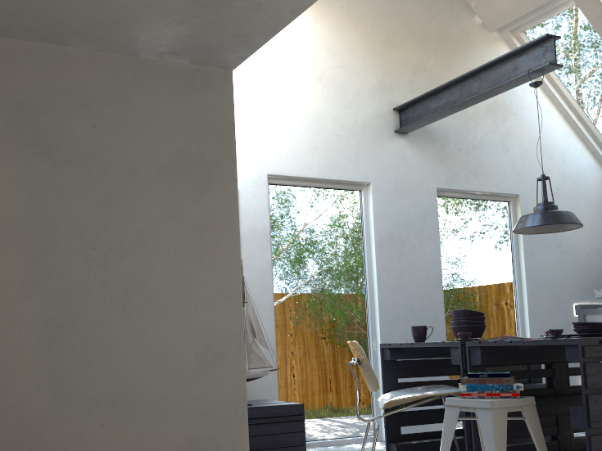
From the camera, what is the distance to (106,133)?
3129mm

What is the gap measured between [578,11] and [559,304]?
2599 millimetres

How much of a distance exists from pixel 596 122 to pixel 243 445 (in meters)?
5.62

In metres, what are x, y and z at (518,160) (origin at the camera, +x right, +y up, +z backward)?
(2.00, 0.58, -7.08)

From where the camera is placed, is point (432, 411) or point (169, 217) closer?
point (169, 217)

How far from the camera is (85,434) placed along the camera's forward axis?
9.33 feet

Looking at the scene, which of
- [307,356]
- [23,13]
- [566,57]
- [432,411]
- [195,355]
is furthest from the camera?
[566,57]

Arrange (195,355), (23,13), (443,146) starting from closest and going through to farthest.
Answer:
1. (23,13)
2. (195,355)
3. (443,146)

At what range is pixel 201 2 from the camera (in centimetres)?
281

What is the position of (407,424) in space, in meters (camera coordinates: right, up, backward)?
(0.72, -1.38, -5.01)

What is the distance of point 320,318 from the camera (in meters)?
5.77

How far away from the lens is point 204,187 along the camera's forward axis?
3332 mm

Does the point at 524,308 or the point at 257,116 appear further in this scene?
the point at 524,308

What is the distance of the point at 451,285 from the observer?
6.52 metres

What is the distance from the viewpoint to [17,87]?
9.69 ft

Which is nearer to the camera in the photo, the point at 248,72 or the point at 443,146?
the point at 248,72

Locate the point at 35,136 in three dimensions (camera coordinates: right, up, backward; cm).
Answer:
(-111, 38, -296)

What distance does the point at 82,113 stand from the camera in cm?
308

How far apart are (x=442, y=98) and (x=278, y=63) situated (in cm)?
133

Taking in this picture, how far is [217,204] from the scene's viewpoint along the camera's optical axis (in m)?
3.35

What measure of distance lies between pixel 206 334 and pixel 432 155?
3.83 meters

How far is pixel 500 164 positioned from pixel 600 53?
127 centimetres

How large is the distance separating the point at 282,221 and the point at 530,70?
2027 mm
